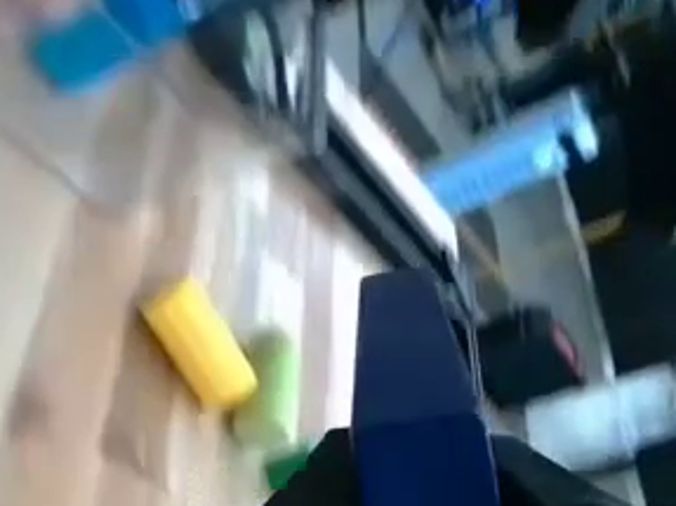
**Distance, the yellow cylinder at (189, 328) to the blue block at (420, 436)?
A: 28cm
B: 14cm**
A

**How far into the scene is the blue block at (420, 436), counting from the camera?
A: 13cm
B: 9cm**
B

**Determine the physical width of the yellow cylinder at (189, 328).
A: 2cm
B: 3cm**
B

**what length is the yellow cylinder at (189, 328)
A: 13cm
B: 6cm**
B

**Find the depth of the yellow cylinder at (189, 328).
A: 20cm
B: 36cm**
B

